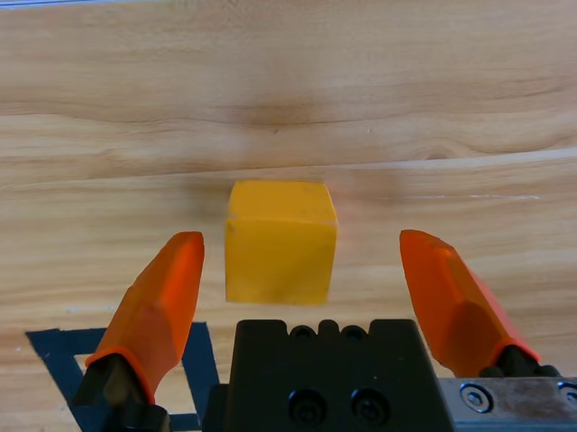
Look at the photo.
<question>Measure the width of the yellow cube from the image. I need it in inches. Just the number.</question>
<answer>1.5</answer>
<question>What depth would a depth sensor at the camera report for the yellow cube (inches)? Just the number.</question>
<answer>4.8</answer>
